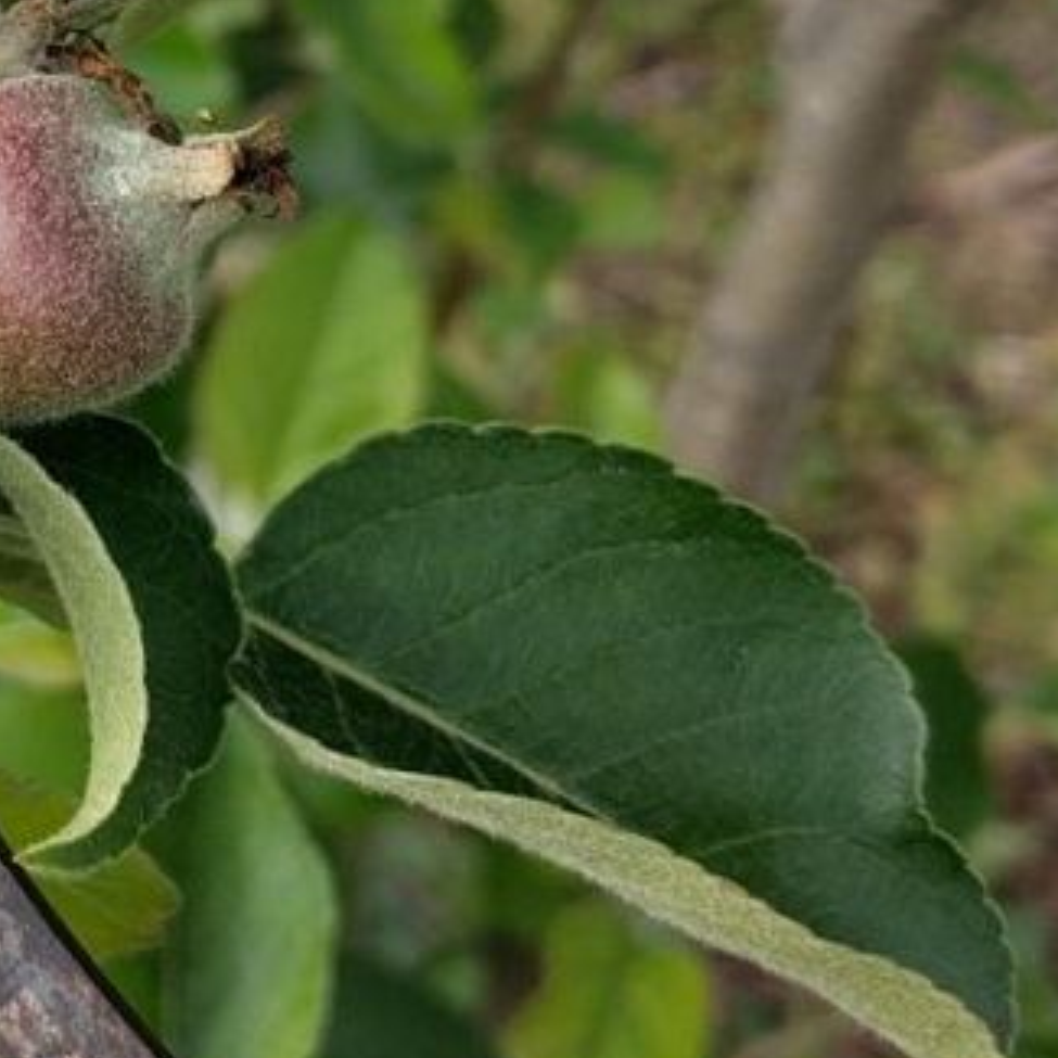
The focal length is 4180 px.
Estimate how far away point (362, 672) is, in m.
0.249
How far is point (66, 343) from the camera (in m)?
0.211
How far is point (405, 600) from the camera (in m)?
0.250
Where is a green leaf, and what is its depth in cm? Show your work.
Pixel: (633, 711)
Edges: (301, 489), (1004, 965)
Size in the image = sqrt((1004 - 301)^2 + (965 - 489)^2) = 849 px
True size: about 4.9 cm
Distance = focal length * true size / size in the image = 4180 * 4.9 / 849 = 24.1 cm
